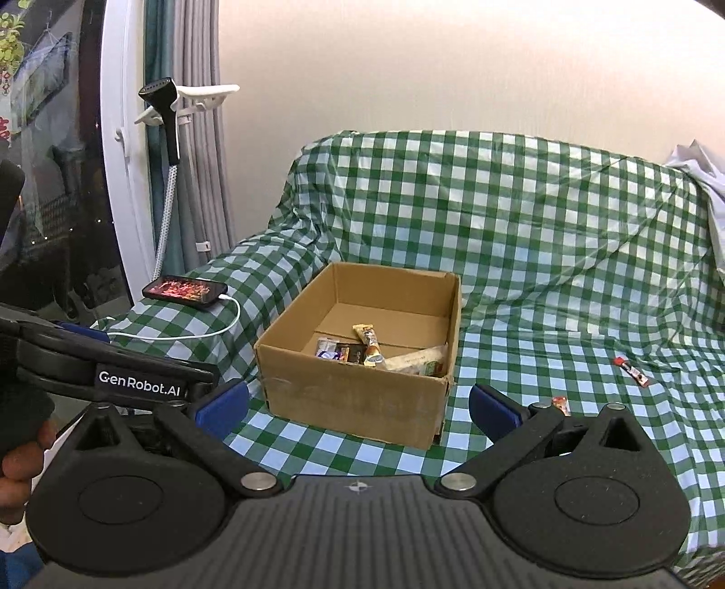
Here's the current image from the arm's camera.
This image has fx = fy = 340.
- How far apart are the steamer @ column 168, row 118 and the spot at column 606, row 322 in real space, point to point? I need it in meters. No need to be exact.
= 1.26
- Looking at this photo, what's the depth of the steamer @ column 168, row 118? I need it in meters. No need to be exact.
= 0.72
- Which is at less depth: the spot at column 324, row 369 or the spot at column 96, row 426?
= spot at column 96, row 426
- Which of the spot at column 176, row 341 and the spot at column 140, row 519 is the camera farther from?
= spot at column 176, row 341
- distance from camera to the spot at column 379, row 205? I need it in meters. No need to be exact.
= 0.84
